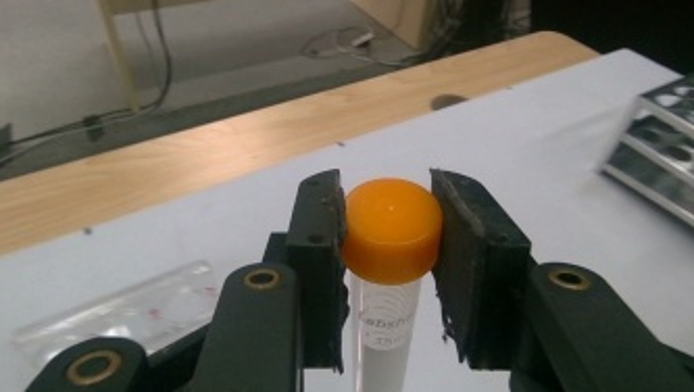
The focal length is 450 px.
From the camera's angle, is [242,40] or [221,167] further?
[242,40]

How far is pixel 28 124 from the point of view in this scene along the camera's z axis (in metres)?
1.438

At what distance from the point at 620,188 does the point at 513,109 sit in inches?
4.73

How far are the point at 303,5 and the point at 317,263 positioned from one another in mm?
2339

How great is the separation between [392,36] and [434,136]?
1.759m

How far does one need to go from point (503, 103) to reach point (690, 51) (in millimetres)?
874

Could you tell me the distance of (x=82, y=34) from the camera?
1.870 m

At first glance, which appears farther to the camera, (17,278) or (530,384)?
(17,278)

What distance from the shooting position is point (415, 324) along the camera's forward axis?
0.882 ft

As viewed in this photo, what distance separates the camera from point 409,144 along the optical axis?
1.271 ft

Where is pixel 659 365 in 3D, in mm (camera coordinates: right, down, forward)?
(37, 20, 54)

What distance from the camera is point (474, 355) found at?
83 mm

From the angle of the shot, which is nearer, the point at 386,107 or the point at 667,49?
the point at 386,107

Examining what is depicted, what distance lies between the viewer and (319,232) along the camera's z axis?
0.080 meters

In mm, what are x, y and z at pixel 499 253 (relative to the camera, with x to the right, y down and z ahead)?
(25, 10, 76)

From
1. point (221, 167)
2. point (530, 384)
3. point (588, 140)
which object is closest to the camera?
point (530, 384)

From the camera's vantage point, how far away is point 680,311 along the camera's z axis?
0.941ft

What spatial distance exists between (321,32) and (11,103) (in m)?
1.219

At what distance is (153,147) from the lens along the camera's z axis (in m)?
0.396

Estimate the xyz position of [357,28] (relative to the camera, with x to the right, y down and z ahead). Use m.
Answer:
(0.047, -0.764, 2.071)

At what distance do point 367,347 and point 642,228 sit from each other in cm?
30.8

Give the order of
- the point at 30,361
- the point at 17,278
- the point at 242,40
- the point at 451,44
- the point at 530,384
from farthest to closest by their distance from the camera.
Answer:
the point at 242,40 > the point at 451,44 > the point at 17,278 > the point at 30,361 > the point at 530,384

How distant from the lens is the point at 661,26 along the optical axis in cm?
105.6
